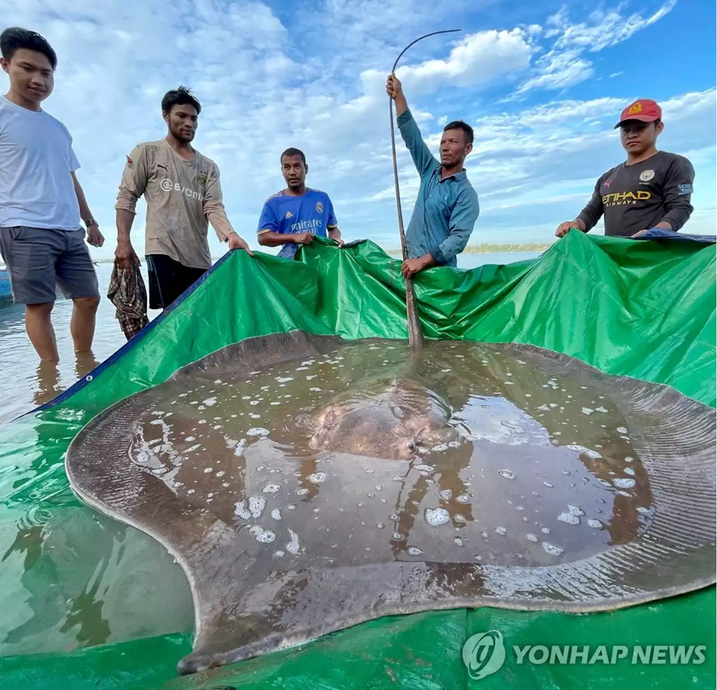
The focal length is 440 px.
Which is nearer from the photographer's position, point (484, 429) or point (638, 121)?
point (484, 429)

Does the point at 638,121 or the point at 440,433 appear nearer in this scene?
the point at 440,433

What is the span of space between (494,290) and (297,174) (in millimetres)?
2460

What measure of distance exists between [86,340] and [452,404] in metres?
3.78

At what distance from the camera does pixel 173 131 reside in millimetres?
3895

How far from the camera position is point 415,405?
75.9 inches

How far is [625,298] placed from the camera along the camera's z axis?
10.5 feet

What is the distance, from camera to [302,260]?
4367mm

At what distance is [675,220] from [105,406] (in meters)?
4.40

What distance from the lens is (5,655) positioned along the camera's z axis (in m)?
1.13

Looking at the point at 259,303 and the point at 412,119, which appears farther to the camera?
the point at 412,119

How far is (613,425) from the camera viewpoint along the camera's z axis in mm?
1985

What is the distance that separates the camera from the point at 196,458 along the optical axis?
1744mm

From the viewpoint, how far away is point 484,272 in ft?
12.9

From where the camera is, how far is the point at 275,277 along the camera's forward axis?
3.98 meters

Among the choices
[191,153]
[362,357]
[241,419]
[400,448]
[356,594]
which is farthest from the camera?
[191,153]

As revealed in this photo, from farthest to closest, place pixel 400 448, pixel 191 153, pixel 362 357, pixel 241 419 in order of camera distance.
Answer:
pixel 191 153 → pixel 362 357 → pixel 241 419 → pixel 400 448

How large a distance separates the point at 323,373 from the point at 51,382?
109 inches

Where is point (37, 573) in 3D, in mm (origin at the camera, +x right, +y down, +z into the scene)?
(-1038, 741, 1426)

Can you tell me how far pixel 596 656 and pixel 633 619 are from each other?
0.53 feet

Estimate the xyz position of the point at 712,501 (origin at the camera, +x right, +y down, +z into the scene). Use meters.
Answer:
(1.17, 0.52, 1.45)

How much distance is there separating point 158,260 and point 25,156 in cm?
116

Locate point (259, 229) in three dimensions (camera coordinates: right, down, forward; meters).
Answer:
(-1.07, -1.25, 4.75)
